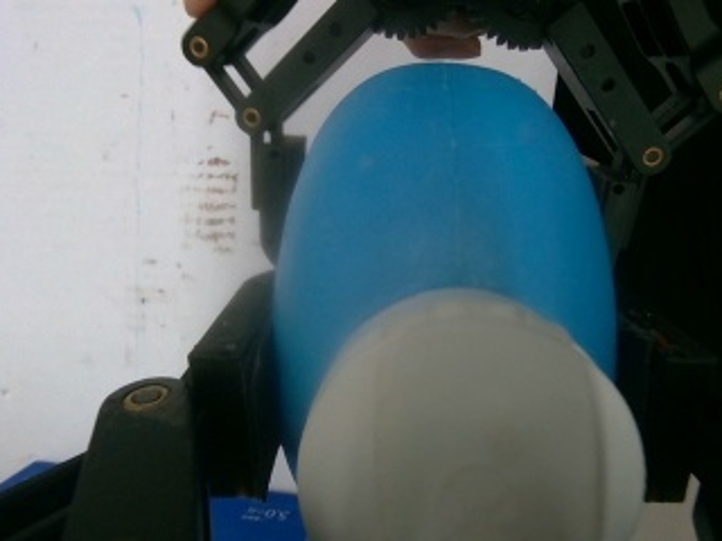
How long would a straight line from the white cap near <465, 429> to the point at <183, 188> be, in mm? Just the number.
364
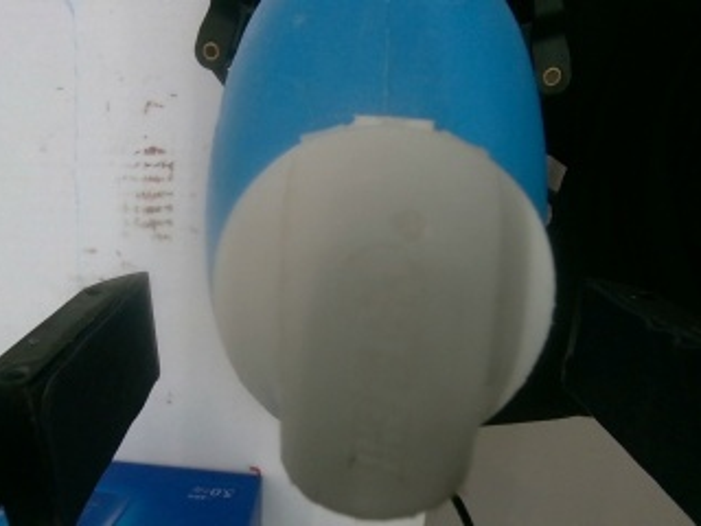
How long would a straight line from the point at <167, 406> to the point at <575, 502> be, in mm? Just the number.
1088
